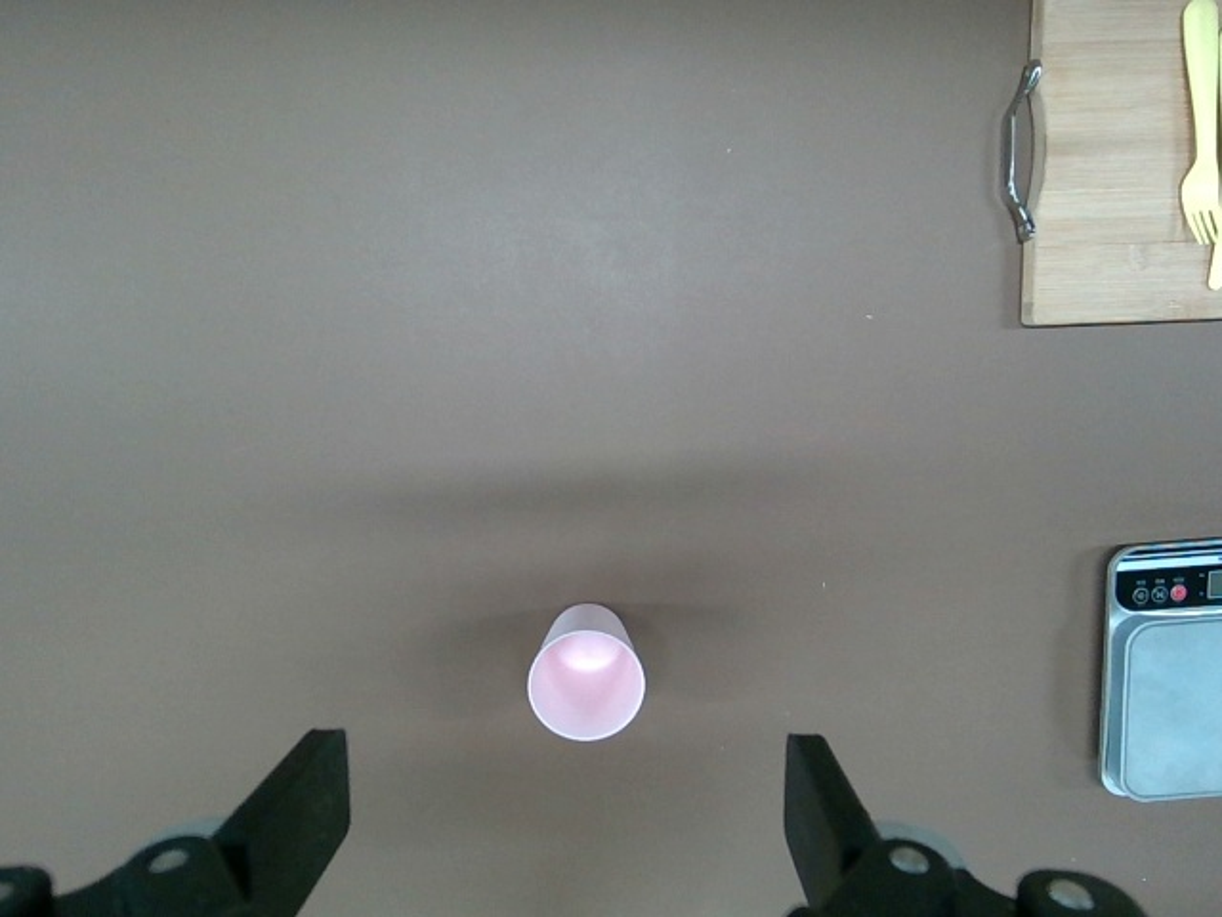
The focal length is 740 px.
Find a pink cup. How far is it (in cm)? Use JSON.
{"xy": [587, 677], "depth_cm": 54.5}
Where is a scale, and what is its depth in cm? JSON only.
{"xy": [1159, 725], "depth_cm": 55.6}
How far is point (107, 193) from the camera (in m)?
0.50
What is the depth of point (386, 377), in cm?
52.3
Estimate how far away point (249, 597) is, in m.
0.54
